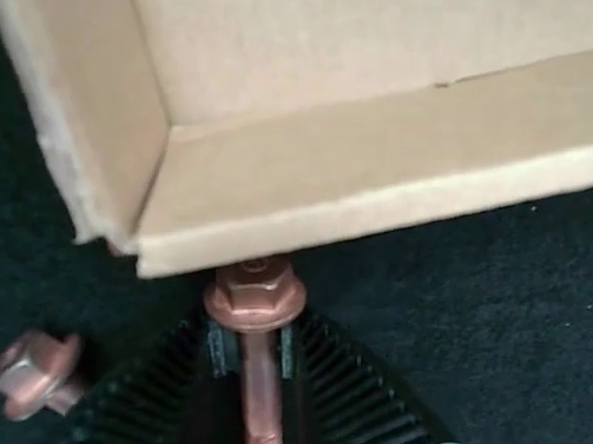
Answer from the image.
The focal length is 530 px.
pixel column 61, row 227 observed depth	12 cm
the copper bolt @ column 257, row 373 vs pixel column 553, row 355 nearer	the copper bolt @ column 257, row 373
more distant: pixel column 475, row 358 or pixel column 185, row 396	pixel column 475, row 358
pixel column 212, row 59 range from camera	11 cm
